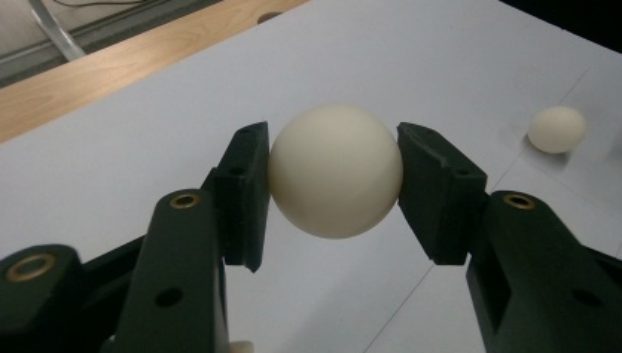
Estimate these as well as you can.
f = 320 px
<question>Of point 95,157 and the cream ball at 335,170, which is a longer way from the camera?</question>
<answer>Point 95,157.</answer>
<question>Of point 506,64 and point 395,172, which is a longer way from the camera?</question>
<answer>Point 506,64.</answer>
<question>Of point 49,29 and point 372,234, which is a longer way from the camera?</question>
<answer>Point 49,29.</answer>
